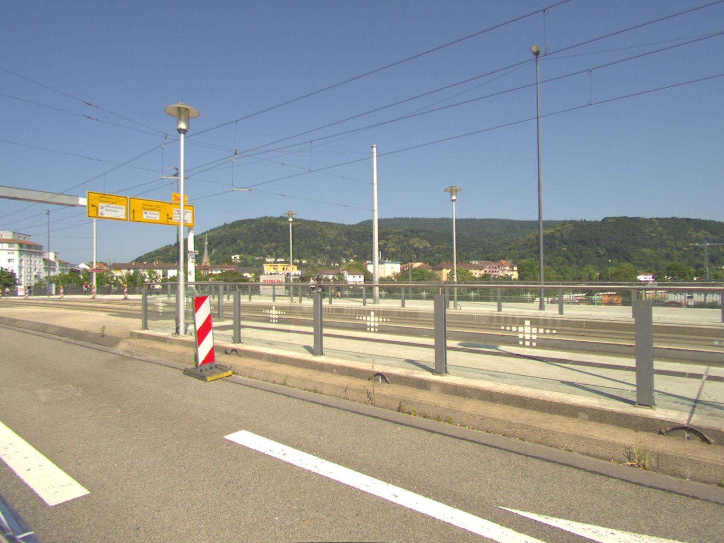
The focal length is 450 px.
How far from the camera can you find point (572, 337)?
953 centimetres

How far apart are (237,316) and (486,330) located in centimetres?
606

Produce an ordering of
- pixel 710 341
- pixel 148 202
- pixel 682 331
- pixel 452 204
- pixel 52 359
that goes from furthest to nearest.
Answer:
1. pixel 148 202
2. pixel 452 204
3. pixel 682 331
4. pixel 710 341
5. pixel 52 359

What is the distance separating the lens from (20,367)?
24.9 ft

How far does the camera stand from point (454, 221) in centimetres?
1692

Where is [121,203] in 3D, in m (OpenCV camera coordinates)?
(-19.57, -5.36, 36.15)

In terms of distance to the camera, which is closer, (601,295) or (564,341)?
(564,341)

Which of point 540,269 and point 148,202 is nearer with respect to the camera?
point 540,269

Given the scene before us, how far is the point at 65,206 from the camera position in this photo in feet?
109

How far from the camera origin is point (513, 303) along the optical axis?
87.7 ft

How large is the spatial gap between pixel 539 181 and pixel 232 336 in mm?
18600

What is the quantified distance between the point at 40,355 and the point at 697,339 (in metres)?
13.3

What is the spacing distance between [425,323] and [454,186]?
6345mm

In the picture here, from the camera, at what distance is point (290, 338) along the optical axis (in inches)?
325

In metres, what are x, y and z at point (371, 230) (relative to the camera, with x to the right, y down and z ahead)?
(0.62, -2.51, 28.00)

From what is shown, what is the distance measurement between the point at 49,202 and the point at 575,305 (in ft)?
117

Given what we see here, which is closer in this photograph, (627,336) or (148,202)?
(627,336)

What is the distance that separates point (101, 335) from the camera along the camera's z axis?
34.0ft

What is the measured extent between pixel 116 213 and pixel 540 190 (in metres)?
31.5

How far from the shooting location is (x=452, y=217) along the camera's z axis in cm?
1689

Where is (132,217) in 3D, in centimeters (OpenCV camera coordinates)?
(-1906, -436, 3685)

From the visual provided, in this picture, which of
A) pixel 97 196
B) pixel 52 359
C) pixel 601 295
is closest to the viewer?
pixel 52 359

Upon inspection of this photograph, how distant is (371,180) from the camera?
92.3 feet
